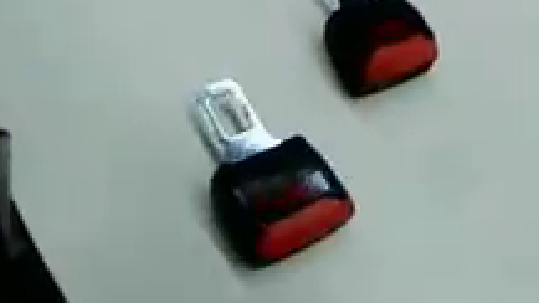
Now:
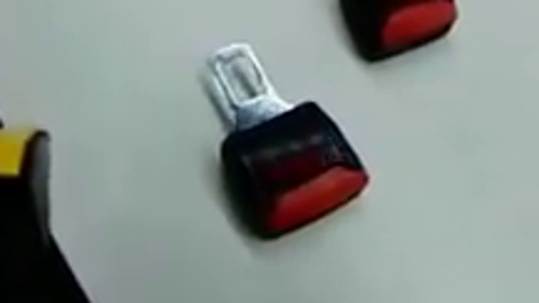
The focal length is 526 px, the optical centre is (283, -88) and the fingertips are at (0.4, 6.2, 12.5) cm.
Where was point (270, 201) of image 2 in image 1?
[259, 231]
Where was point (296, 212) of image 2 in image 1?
[286, 241]
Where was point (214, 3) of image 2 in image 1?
[201, 41]
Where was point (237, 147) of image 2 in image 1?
[227, 180]
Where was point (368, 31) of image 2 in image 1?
[353, 68]
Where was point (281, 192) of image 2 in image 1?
[271, 222]
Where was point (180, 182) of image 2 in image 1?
[171, 212]
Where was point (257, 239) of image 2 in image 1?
[247, 267]
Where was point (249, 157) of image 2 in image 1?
[239, 189]
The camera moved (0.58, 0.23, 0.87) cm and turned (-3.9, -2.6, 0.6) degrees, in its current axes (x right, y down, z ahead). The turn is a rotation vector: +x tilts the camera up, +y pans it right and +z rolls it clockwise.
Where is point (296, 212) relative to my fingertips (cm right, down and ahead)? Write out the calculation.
Same point in image 1: (286, 241)
Lens distortion: too large to triangulate
Depth: about 18.2 cm
Right of the camera: about 0.5 cm
Down from the camera: about 11.8 cm
Offset = (right, down, depth) - fingertips = (0.5, 11.8, 18.2) - (0.4, 6.2, 12.5) = (0.1, 5.6, 5.7) cm
Would the fingertips close on that exact spot? no
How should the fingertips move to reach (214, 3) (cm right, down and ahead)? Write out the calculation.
Same point in image 1: (201, 41)
Lens distortion: small
Without the rotation = (201, 41) rotated by (3.9, 2.6, -0.6) degrees = (227, 4)
Shift in x = 227 - 214 = 13 px
Pixels from centre = 227 - 283 = -56 px
Depth = (focal length * move right - pixels from centre * move ahead) / shift = (526 * 0.58 - (-56) * 0.87) / 13 = (305.08 - (-48.72)) / 13 = 353.8 / 13 = 27.2 cm
Right of the camera = (x - centre x) * depth / focal length = (214 - 283) * 27.2 / 526 = -3.6 cm
Down from the camera = (y - centre y) * depth / focal length = (3 - (-88)) * 27.2 / 526 = 4.7 cm
Offset = (right, down, depth) - fingertips = (-3.6, 4.7, 27.2) - (0.4, 6.2, 12.5) = (-4.0, -1.5, 14.7) cm
Would the fingertips close on that exact spot? no
